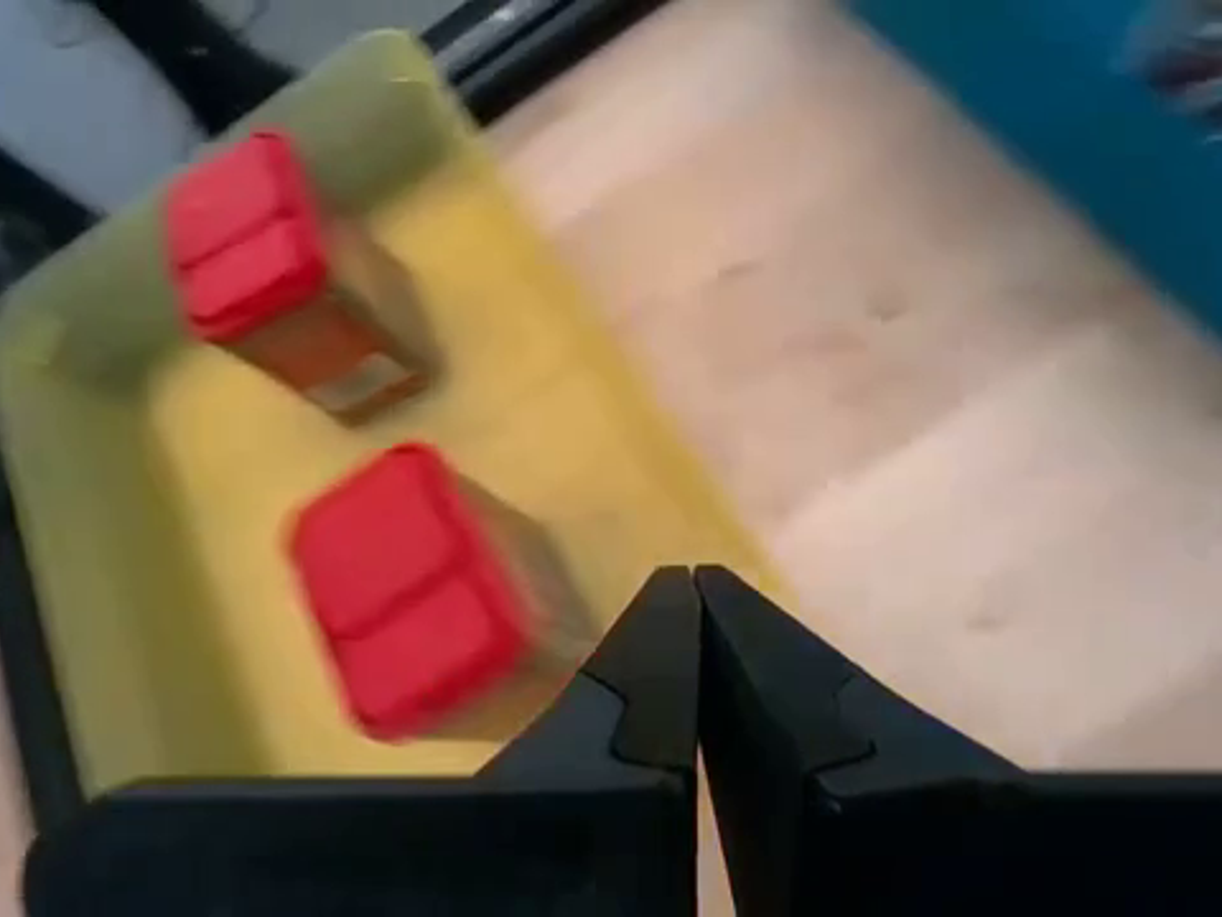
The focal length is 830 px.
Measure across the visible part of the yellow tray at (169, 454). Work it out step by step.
True size ≈ 20.1 cm
Opposite edges: (51, 651), (578, 298)
Size in pixels = √((578 - 51)² + (651 - 298)²) = 634 px
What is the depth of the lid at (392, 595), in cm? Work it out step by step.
True size ≈ 4.4 cm
Opposite edges: (324, 633), (489, 543)
Size in pixels = √((489 - 324)² + (633 - 543)²) = 188 px
Distance = focal length × true size / size in pixels = 830 × 4.4 / 188 = 19.4 cm
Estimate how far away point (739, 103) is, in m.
0.309
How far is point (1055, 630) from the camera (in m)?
0.225
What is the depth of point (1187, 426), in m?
0.233
